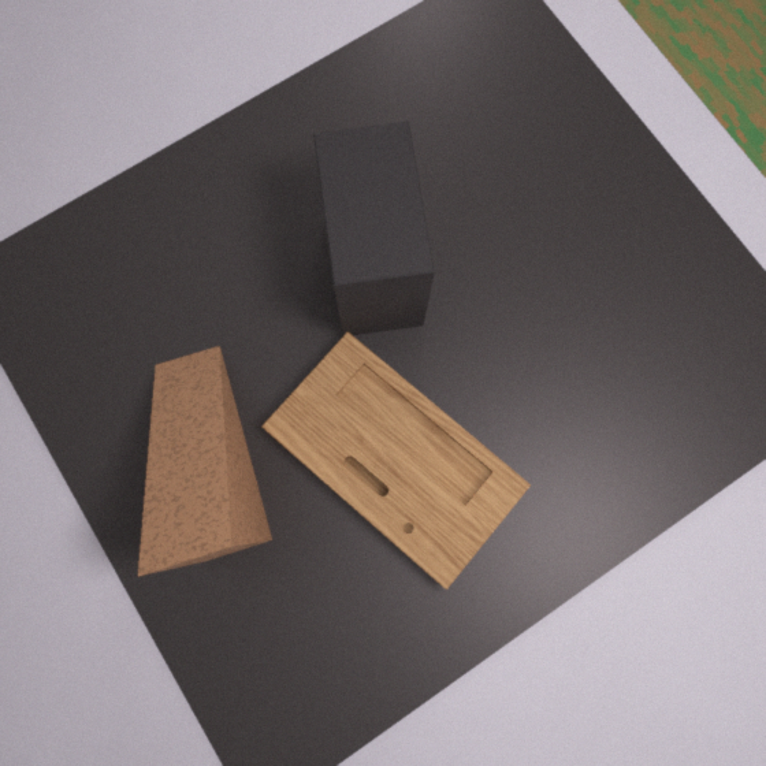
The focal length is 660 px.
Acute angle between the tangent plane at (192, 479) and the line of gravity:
49°
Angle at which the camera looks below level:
78°
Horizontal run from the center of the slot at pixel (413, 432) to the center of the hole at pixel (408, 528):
5 cm
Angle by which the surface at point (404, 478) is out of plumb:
90°
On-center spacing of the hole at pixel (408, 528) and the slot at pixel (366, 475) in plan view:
4 cm
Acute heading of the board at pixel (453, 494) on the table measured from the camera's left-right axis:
41°
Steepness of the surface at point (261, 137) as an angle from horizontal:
0°
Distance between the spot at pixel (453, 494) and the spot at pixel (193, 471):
15 cm
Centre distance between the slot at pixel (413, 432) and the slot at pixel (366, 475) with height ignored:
4 cm
